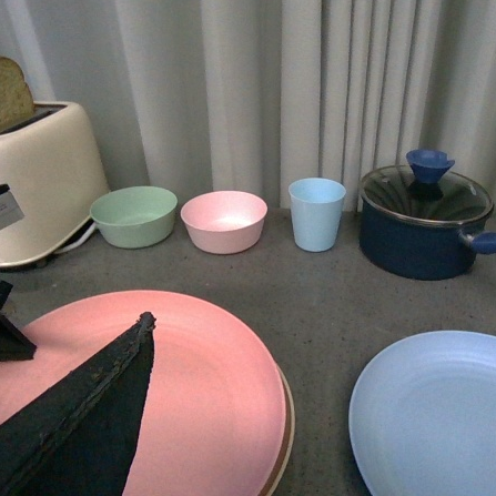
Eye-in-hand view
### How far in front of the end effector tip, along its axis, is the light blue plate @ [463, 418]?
approx. 170mm

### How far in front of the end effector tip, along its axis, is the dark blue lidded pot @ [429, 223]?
approx. 364mm

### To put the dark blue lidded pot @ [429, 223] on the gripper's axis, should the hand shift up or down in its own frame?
down

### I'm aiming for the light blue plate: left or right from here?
right

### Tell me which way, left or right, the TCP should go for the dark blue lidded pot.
right

